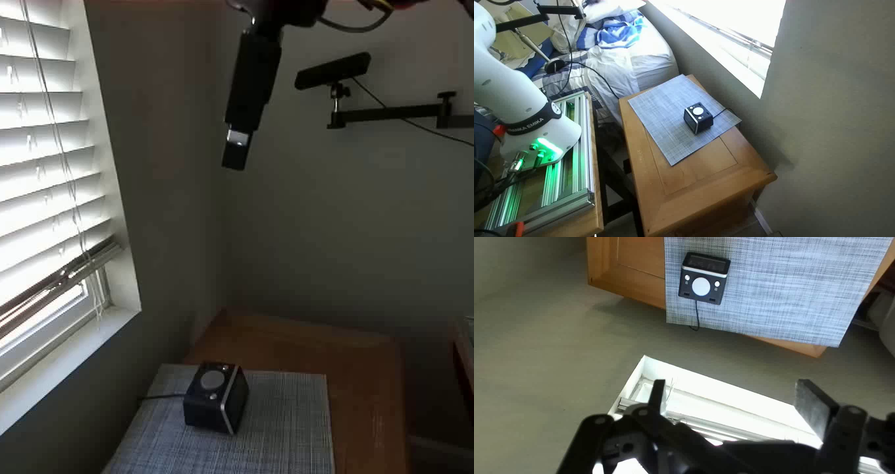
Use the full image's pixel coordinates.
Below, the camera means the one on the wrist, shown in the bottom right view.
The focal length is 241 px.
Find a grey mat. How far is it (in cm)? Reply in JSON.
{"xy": [776, 296], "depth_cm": 56.2}
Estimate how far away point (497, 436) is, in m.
0.404
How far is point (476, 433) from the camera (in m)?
0.401
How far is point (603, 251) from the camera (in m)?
0.598
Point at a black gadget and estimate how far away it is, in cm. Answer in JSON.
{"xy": [704, 279], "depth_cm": 51.0}
